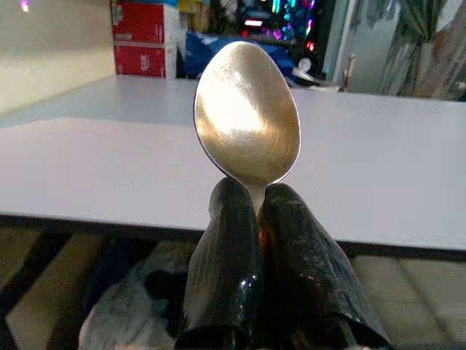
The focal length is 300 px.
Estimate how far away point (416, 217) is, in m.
0.29
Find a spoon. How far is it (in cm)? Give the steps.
Location: (247, 109)
Edges: (207, 65), (289, 170)
Apparent span = √((289 − 207)² + (170 − 65)²) = 133 px
Physical span ≈ 5.3 cm
Distance from the camera = focal length × physical span ÷ apparent span = 300 × 5.3 ÷ 133 = 12.0 cm
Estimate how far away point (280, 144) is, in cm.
12.3
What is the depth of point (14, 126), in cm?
43.3
